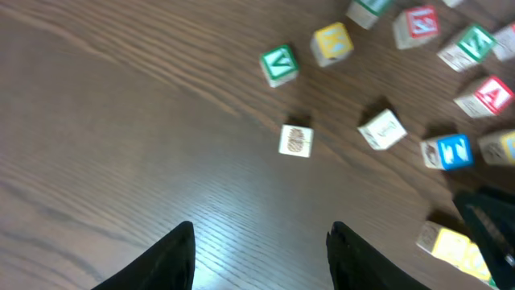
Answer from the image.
Q: Teleop check — nudging the hand 20 inches forward, would it still be short of the plain wooden cube at (295, 142)?
A: Nope
Q: Say whether the plain wooden cube at (295, 142) is left of the gripper.
A: Nope
